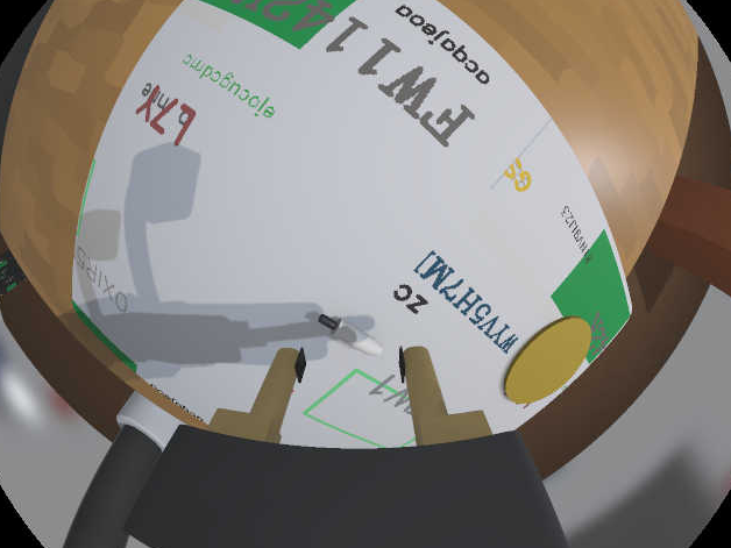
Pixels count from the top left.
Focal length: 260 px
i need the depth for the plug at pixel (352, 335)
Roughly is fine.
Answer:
0.15 m.
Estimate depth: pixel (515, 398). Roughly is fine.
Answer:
0.19 m.
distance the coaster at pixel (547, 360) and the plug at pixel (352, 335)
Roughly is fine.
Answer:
0.17 m.
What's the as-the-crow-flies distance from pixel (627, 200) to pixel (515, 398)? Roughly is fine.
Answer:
0.20 m.
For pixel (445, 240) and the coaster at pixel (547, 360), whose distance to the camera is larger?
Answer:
The coaster at pixel (547, 360).
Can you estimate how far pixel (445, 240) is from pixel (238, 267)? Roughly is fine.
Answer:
0.12 m.
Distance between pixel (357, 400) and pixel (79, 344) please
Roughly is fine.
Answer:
2.74 m.
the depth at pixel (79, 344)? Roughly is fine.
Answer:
1.23 m.
